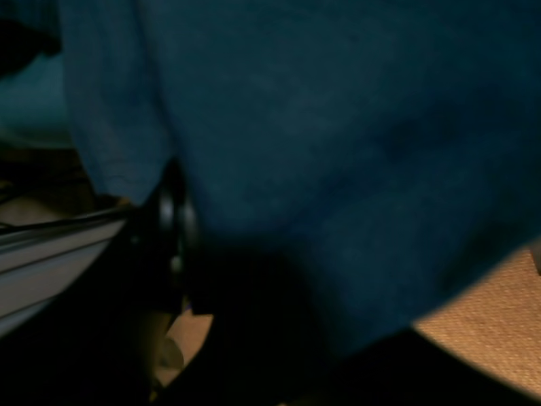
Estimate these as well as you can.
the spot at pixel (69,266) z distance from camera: 25 centimetres
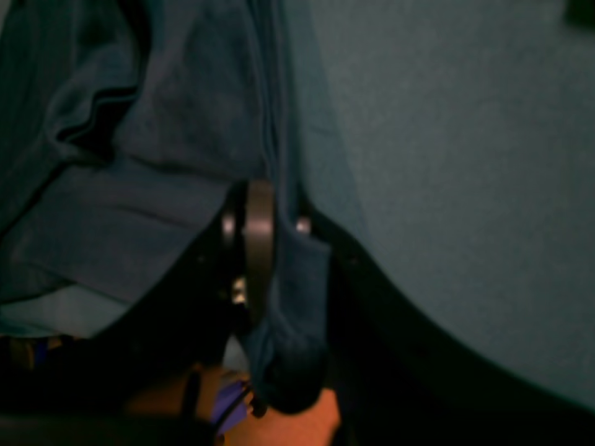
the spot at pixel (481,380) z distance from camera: 5 centimetres
